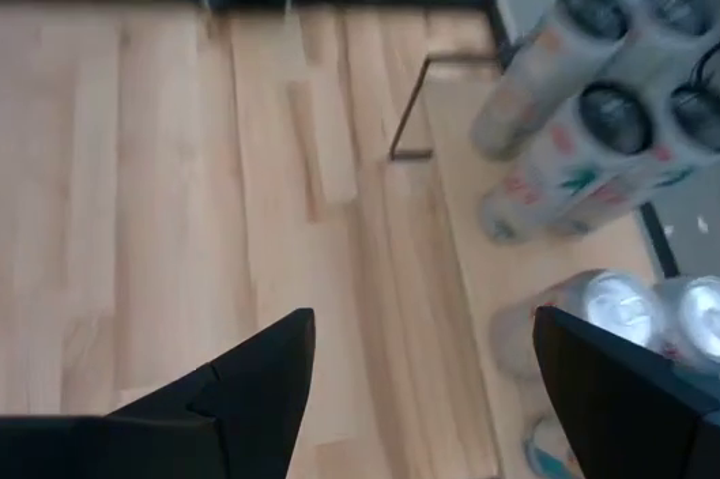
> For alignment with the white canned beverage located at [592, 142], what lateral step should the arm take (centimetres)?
Close to 11.1 centimetres right.
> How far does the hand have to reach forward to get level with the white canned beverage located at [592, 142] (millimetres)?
Around 173 millimetres to go.
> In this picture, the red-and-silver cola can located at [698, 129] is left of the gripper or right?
Right, no doubt.
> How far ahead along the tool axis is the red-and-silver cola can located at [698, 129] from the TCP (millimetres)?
Roughly 196 millimetres ahead of the tips.
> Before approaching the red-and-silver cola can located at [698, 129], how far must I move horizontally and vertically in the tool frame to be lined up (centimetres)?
Move the gripper 18.9 centimetres right and 2.8 centimetres up.
